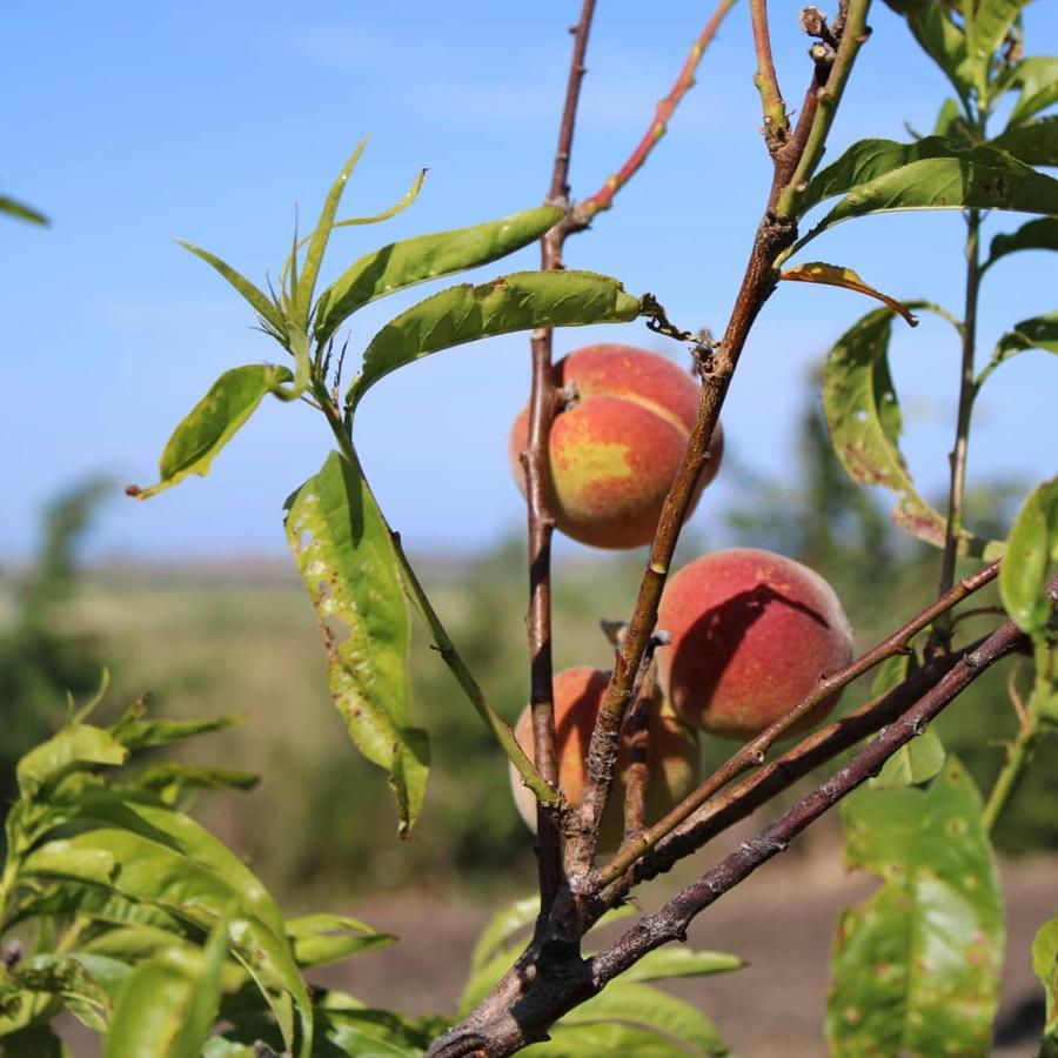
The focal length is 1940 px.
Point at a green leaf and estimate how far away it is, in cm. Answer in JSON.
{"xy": [363, 618], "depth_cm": 52.4}
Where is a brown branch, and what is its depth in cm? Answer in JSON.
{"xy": [799, 815], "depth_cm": 55.4}
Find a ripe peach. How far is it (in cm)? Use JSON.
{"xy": [617, 443], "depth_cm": 69.8}
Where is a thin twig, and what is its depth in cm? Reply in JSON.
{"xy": [962, 424], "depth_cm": 66.4}
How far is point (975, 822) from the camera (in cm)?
73.7
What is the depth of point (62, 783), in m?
0.65
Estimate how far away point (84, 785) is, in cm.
65.5
